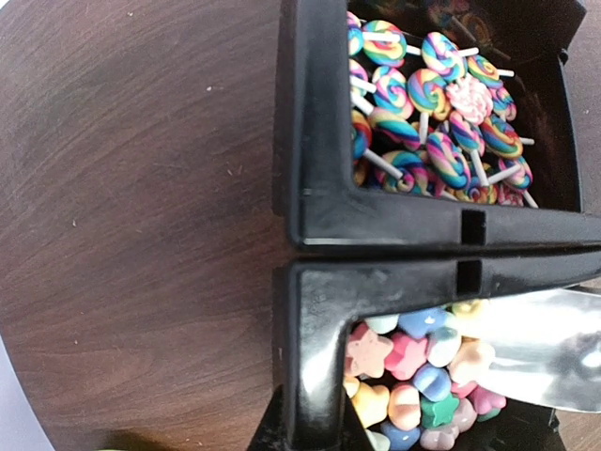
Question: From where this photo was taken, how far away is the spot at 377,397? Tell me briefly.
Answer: 4.8 inches or so.

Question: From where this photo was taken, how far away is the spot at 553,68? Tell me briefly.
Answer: 5.0 inches or so.

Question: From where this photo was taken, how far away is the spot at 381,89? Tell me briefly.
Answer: 5.3 inches or so.

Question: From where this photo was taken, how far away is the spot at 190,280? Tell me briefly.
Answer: 6.9 inches or so.

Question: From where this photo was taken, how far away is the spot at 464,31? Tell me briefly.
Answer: 5.3 inches or so.

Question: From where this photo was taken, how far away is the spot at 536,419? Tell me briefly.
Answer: 5.2 inches or so.

